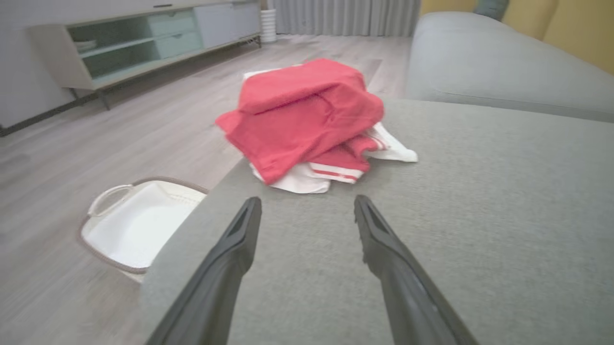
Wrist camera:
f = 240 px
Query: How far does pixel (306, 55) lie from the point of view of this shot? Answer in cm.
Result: 240.7 cm.
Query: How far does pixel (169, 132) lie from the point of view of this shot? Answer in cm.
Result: 121.2 cm.
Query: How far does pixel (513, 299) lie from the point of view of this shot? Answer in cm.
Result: 15.4 cm.
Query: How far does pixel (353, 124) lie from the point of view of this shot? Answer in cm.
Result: 23.1 cm.
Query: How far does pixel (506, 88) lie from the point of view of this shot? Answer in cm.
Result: 52.7 cm.
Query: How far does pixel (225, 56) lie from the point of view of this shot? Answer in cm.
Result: 256.3 cm.
